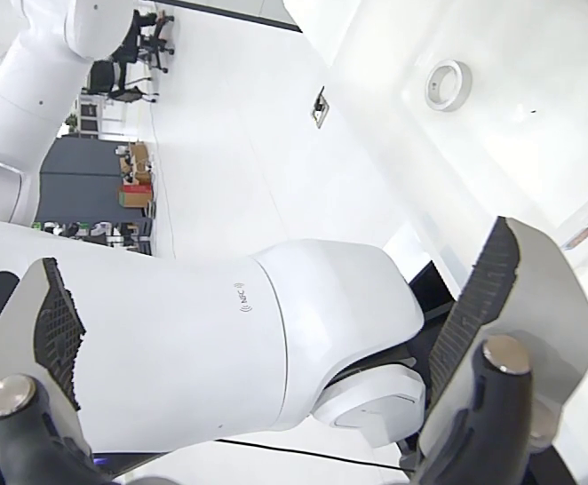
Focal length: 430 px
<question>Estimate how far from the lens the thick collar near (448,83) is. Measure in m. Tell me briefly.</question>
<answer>Depth: 0.43m.</answer>
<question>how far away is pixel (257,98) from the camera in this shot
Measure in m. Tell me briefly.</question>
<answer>It's roughly 2.55m from the lens.</answer>
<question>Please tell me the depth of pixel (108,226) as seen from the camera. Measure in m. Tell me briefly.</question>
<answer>Its depth is about 4.19m.</answer>
